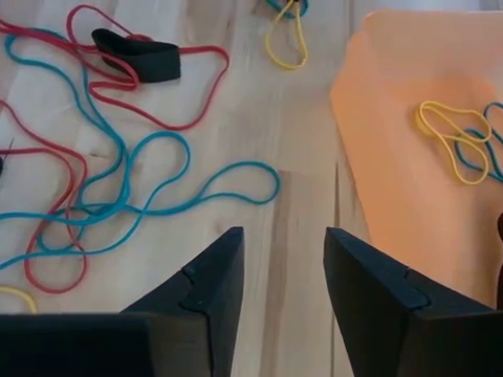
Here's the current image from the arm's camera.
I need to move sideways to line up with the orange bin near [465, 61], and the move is 16.1cm right.
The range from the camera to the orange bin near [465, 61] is 28.2cm.
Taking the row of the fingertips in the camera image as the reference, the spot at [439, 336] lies below it.
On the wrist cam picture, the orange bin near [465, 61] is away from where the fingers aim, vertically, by 5.5cm up.
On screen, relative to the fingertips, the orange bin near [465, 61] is higher.
